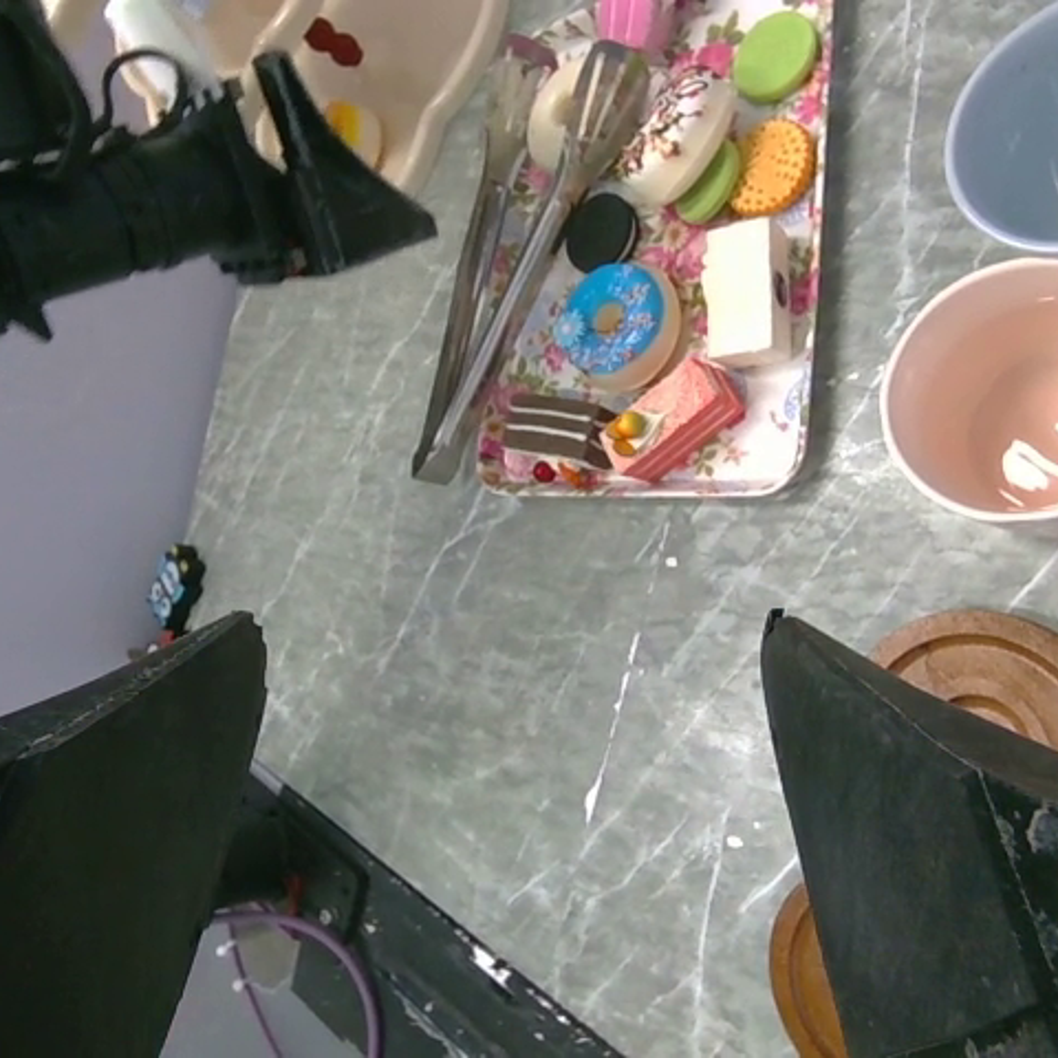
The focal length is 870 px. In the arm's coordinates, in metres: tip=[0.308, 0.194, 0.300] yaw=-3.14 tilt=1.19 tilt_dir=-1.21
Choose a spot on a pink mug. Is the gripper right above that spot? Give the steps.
Pink mug: at (1028, 397)
Spot straight below the gripper: (977, 658)
Offset right in the picture ≈ 0.029 m
Offset up in the picture ≈ 0.105 m
Picture right, in the arm's axes = (cos(yaw), sin(yaw)) = (cos(-3.14), sin(-3.14)) = (-1.000, -0.002)
Picture up, in the arm's axes = (-sin(yaw), cos(yaw)) = (0.002, -1.000)
Move = offset right · picture right + offset up · picture up = 0.029 · (-1.000, -0.002) + 0.105 · (0.002, -1.000) = (-0.029, -0.105) m
Goal = tip + move = (0.308, 0.194) + (-0.029, -0.105) = (0.279, 0.089) m
Distance to move = √((-0.029)² + (-0.105)²) = 0.109 m
Lined up (within 0.02 m)? 0.109 ≥ 0.02, so no
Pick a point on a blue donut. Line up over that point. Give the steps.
Blue donut: at (627, 285)
Spot straight below the gripper: (977, 658)
Offset right in the picture ≈ -0.145 m
Offset up in the picture ≈ 0.194 m
Picture right, in the arm's axes = (cos(yaw), sin(yaw)) = (cos(-3.14), sin(-3.14)) = (-1.000, -0.002)
Picture up, in the arm's axes = (-sin(yaw), cos(yaw)) = (0.002, -1.000)
Move = offset right · picture right + offset up · picture up = -0.145 · (-1.000, -0.002) + 0.194 · (0.002, -1.000) = (0.145, -0.194) m
Goal = tip + move = (0.308, 0.194) + (0.145, -0.194) = (0.453, 0.000) m
Distance to move = √(0.145² + (-0.194)²) = 0.242 m
Lined up already (within 0.02 m)? 0.242 ≥ 0.02, so no
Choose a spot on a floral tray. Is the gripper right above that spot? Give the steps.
Floral tray: at (754, 457)
Spot straight below the gripper: (977, 658)
Offset right in the picture ≈ -0.095 m
Offset up in the picture ≈ 0.101 m
Picture right, in the arm's axes = (cos(yaw), sin(yaw)) = (cos(-3.14), sin(-3.14)) = (-1.000, -0.002)
Picture up, in the arm's axes = (-sin(yaw), cos(yaw)) = (0.002, -1.000)
Move = offset right · picture right + offset up · picture up = -0.095 · (-1.000, -0.002) + 0.101 · (0.002, -1.000) = (0.095, -0.101) m
Goal = tip + move = (0.308, 0.194) + (0.095, -0.101) = (0.403, 0.093) m
Distance to move = √(0.095² + (-0.101)²) = 0.139 m
Lined up (within 0.02 m)? 0.139 ≥ 0.02, so no
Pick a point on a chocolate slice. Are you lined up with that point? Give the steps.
Chocolate slice: at (554, 428)
Spot straight below the gripper: (977, 658)
Offset right in the picture ≈ -0.202 m
Offset up in the picture ≈ 0.129 m
Picture right, in the arm's axes = (cos(yaw), sin(yaw)) = (cos(-3.14), sin(-3.14)) = (-1.000, -0.002)
Picture up, in the arm's axes = (-sin(yaw), cos(yaw)) = (0.002, -1.000)
Move = offset right · picture right + offset up · picture up = -0.202 · (-1.000, -0.002) + 0.129 · (0.002, -1.000) = (0.202, -0.129) m
Goal = tip + move = (0.308, 0.194) + (0.202, -0.129) = (0.510, 0.065) m
Distance to move = √(0.202² + (-0.129)²) = 0.240 m
Lined up (within 0.02 m)? 0.240 ≥ 0.02, so no
